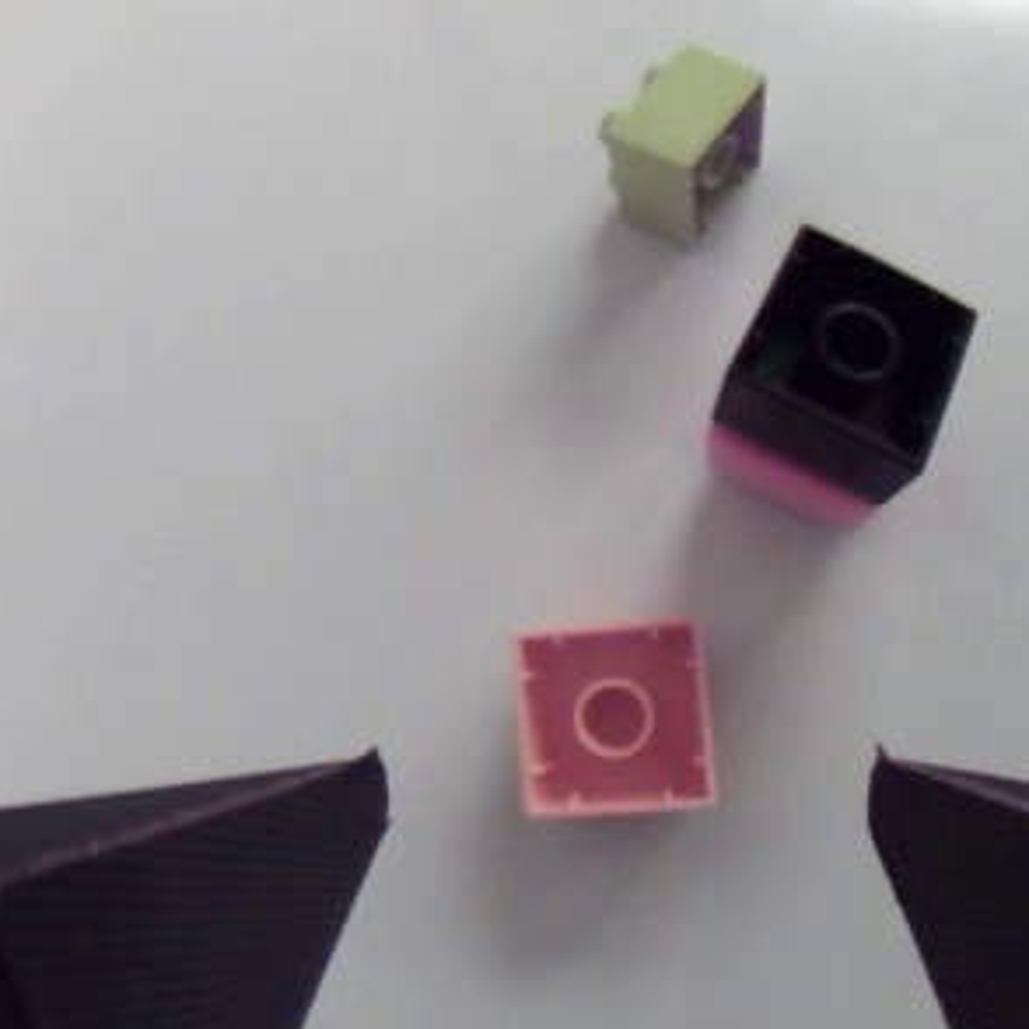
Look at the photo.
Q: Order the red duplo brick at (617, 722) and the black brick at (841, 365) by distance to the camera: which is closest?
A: The black brick.
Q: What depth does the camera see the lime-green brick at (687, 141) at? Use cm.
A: 13.5 cm.
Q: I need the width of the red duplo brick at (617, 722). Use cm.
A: 3.3 cm.
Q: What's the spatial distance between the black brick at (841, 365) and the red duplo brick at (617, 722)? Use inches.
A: 2.7 in.
